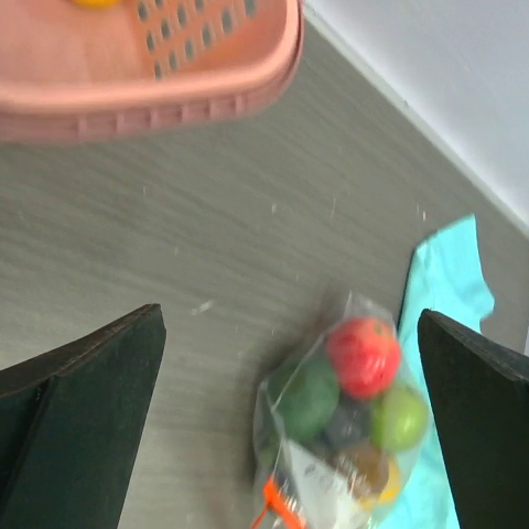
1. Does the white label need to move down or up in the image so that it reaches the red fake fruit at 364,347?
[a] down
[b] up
[b]
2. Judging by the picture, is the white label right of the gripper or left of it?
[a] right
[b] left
[a]
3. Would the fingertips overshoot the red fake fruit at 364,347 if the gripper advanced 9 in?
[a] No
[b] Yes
[b]
